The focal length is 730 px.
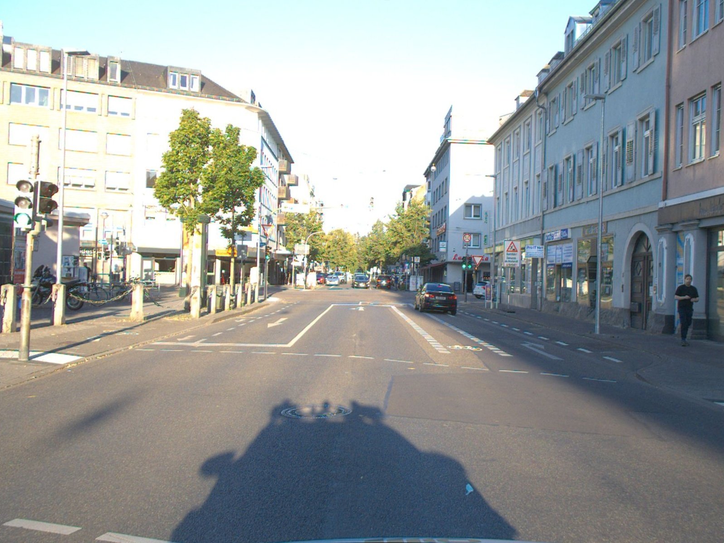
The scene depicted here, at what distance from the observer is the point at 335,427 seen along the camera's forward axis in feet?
23.6

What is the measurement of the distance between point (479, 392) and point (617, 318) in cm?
1855

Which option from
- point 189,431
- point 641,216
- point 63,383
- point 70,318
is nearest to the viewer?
point 189,431

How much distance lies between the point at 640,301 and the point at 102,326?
17632 millimetres

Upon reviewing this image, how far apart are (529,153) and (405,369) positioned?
3230cm

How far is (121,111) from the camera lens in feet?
212

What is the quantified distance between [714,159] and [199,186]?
1743 centimetres

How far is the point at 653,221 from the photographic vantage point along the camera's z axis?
77.8 feet

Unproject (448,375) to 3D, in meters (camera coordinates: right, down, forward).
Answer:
(1.36, 1.55, 11.42)

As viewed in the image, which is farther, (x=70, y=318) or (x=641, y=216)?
(x=641, y=216)

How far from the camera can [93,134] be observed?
6366 cm

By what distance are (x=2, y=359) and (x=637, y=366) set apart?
11892 mm

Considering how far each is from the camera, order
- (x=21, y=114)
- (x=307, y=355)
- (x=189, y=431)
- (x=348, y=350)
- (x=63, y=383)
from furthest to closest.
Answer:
(x=21, y=114) → (x=348, y=350) → (x=307, y=355) → (x=63, y=383) → (x=189, y=431)

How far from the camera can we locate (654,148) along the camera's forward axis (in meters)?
23.5

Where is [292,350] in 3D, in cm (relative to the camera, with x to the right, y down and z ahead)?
(-139, 151, 1474)

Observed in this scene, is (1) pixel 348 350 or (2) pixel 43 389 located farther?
(1) pixel 348 350

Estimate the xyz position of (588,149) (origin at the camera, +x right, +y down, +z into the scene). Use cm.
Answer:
(978, -503, 3116)

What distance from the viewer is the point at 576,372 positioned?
41.9ft

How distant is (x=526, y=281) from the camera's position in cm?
4149

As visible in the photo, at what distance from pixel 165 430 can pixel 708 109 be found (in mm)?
18192

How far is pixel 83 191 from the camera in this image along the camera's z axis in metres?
63.3

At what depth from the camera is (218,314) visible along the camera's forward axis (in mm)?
27883
